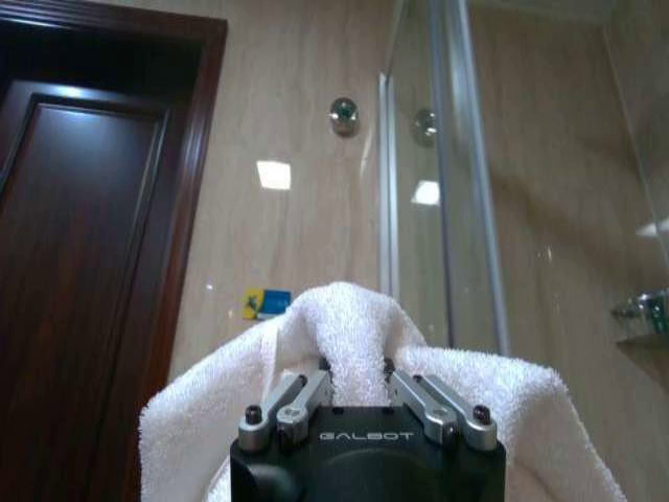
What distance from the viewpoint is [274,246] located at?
40.74 inches

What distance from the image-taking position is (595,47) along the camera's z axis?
1.258 m

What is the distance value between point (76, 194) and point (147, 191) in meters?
0.231

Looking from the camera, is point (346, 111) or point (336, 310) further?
point (346, 111)

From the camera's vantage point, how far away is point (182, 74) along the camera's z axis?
133.2 cm

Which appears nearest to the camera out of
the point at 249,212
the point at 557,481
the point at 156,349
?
the point at 557,481

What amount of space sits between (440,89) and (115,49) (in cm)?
124.1

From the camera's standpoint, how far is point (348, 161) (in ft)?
3.861

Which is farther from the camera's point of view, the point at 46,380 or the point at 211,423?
the point at 46,380

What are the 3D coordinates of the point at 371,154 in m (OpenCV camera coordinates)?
(0.123, -0.254, 1.201)

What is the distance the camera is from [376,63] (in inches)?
53.49

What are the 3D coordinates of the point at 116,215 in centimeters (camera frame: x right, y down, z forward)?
(-73.4, -8.4, 112.7)

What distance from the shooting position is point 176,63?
1.311m

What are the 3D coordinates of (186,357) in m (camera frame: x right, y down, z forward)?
(-0.401, 0.215, 0.902)

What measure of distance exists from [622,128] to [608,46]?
0.275 meters

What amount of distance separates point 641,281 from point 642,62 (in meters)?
0.568

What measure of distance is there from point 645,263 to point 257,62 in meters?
1.393

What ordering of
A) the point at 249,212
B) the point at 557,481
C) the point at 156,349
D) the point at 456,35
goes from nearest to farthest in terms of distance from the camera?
the point at 557,481 < the point at 456,35 < the point at 156,349 < the point at 249,212

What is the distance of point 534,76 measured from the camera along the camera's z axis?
1.199 metres

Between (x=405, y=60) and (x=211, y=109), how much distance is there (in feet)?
2.222

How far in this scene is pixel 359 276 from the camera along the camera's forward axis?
1.013 metres

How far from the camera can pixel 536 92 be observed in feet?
3.870

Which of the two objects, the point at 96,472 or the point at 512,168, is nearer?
the point at 96,472
